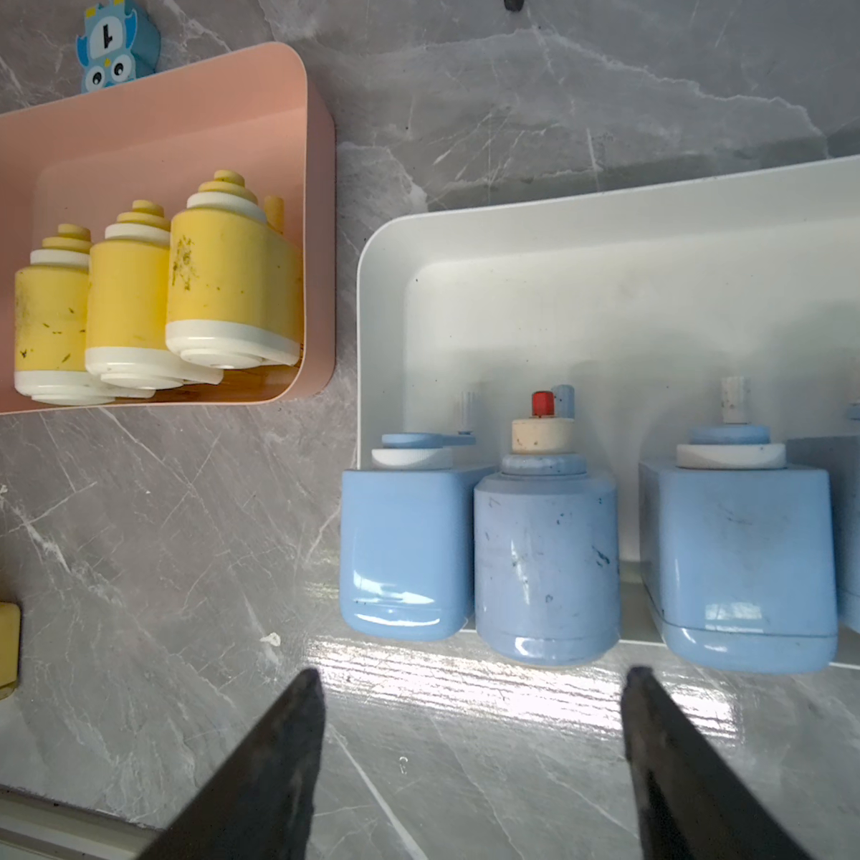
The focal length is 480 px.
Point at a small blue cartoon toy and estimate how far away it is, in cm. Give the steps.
Location: (118, 43)
Endpoints: (77, 52), (157, 30)
Span in the image = sqrt((157 - 77)^2 + (52 - 30)^2) = 83 px
Actual span ≈ 5.8 cm
Depth = focal length * actual span / span in the image = 480 * 5.8 / 83 = 33.5 cm
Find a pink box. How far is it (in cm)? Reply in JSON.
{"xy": [56, 163], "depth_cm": 35.6}
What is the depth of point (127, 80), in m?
0.324
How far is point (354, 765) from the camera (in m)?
0.278
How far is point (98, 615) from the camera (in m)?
0.332
